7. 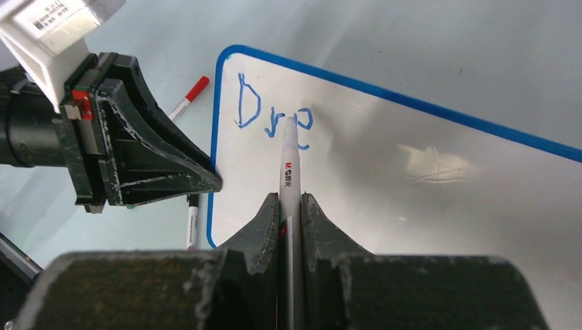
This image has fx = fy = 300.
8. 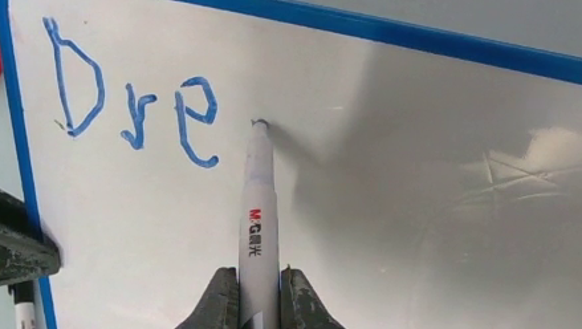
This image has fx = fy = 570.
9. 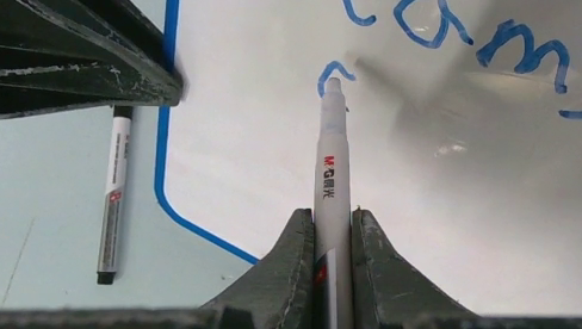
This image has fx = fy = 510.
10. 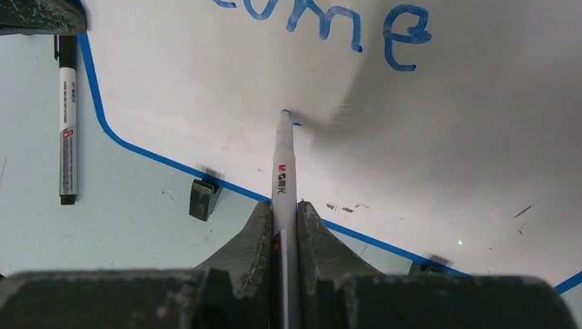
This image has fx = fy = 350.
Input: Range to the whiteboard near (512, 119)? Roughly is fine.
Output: 147 mm
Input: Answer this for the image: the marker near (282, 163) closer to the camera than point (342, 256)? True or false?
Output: false
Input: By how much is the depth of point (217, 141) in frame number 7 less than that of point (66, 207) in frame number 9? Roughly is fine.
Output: 76 mm
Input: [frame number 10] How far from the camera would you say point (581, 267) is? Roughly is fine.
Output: 187 mm
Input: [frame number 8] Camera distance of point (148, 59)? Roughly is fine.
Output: 186 mm
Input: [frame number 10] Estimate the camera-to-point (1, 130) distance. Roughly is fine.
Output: 262 mm
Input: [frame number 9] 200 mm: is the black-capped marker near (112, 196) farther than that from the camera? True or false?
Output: true
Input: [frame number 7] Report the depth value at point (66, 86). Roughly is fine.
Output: 174 mm
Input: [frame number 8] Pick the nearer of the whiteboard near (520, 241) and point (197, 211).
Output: the whiteboard near (520, 241)
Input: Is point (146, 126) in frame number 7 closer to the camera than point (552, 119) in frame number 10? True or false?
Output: false
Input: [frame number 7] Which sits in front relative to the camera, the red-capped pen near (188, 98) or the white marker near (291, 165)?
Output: the white marker
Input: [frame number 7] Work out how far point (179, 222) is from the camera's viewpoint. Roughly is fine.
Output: 353 mm
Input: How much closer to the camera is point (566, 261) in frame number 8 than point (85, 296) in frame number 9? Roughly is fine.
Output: 139 mm
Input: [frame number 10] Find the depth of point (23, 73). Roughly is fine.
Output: 265 mm
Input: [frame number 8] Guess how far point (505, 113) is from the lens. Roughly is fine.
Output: 162 mm
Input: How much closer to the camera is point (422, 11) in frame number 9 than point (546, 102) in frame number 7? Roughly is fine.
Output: 172 mm
